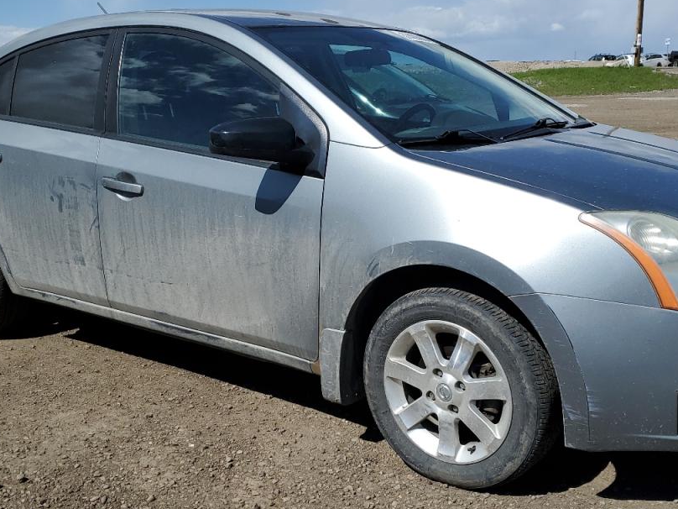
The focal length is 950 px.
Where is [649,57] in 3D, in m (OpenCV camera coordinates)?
(19.33, -12.27, 58.86)

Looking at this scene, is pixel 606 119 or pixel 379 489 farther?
pixel 606 119

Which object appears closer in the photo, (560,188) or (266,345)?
(560,188)

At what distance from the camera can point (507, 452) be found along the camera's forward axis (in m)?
3.30

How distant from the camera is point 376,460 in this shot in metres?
3.79

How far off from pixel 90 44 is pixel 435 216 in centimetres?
214

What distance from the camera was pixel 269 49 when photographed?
12.9 feet

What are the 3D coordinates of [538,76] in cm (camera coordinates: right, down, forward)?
(820, -733, 3897)

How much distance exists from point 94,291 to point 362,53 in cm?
168

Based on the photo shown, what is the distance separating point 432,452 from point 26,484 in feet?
5.04

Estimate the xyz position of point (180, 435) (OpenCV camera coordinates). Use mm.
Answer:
(-672, 769, 4048)

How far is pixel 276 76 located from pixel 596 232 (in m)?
1.50

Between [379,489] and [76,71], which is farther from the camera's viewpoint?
[76,71]

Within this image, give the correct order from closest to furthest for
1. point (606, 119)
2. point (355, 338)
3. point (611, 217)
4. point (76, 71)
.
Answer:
point (611, 217)
point (355, 338)
point (76, 71)
point (606, 119)

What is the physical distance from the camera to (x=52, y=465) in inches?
148

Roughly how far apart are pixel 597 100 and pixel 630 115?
294 inches

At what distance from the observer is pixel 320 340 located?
373 cm

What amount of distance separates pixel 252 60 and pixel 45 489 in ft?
6.14

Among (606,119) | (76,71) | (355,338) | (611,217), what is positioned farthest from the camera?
(606,119)

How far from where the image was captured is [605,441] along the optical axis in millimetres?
3163

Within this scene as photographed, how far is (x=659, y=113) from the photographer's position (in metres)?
20.6

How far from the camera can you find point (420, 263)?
133 inches

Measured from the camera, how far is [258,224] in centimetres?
380
